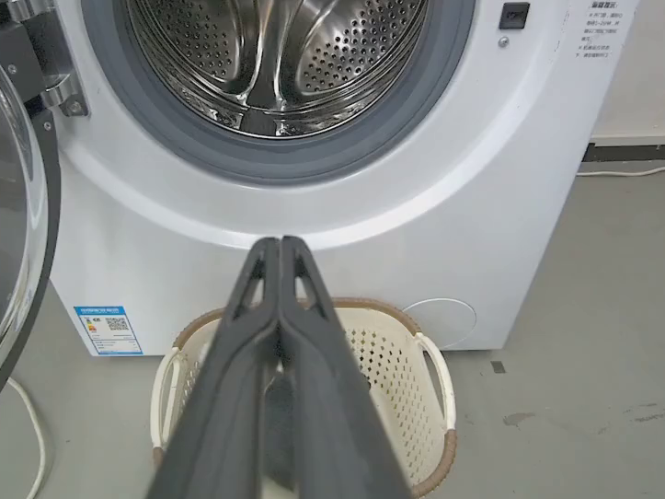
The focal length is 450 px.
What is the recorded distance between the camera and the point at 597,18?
37.3cm

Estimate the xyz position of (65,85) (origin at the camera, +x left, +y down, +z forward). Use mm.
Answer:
(246, -151, 384)

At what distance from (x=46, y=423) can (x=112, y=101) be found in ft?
1.521

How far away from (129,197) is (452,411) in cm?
40.1

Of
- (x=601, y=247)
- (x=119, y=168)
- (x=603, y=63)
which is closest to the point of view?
(x=603, y=63)

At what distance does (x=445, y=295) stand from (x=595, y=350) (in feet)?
0.977

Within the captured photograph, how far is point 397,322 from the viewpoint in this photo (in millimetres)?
563

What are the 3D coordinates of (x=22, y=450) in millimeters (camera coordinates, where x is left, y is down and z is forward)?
(410, 268, 566)

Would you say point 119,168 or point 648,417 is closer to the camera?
point 119,168

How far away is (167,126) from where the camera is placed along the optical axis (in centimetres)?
43.5

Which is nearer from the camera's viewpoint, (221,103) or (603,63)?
(603,63)

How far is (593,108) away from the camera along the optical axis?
0.426 metres

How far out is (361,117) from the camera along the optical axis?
463 mm

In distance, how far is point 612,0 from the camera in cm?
36.4

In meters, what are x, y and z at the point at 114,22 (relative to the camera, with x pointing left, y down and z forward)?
(0.191, -0.199, 0.366)

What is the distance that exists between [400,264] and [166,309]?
12.10 inches

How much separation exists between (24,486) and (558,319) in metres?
0.799

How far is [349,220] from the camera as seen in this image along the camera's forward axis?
517 millimetres

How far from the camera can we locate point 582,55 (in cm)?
39.3

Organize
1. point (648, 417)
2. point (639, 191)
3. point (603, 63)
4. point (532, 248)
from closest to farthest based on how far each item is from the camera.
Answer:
point (603, 63), point (532, 248), point (648, 417), point (639, 191)

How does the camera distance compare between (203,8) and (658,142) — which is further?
(658,142)

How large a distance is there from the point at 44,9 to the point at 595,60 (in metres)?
0.477

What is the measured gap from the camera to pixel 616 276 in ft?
2.722
